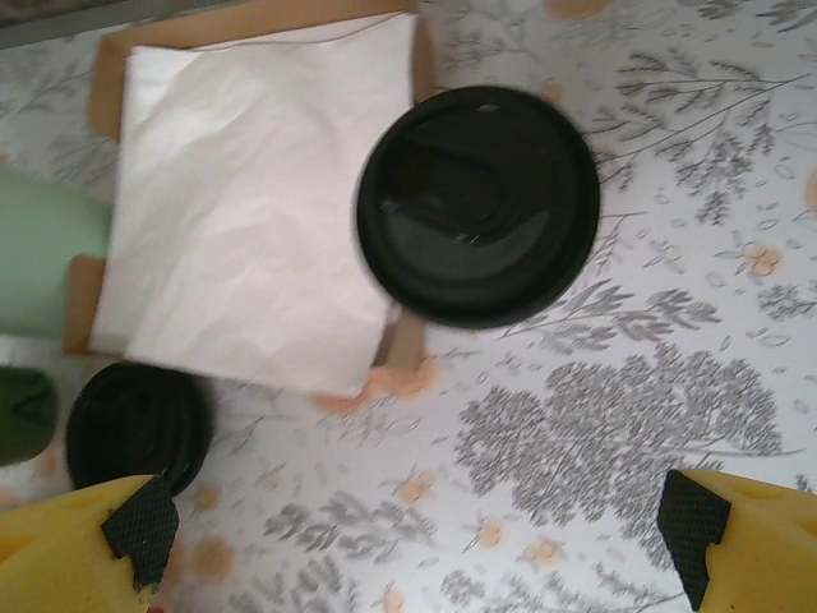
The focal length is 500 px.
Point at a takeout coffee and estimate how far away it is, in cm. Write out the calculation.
Position in the image: (479, 204)
Endpoints: (441, 323), (515, 89)
Size in pixels = √((515 - 441)² + (323 - 89)²) = 245 px
Actual size ≈ 8.3 cm
Depth = focal length · actual size / size in pixels = 500 · 8.3 / 245 = 16.9 cm
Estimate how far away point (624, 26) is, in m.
0.279
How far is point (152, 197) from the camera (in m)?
0.305
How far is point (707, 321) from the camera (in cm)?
24.8
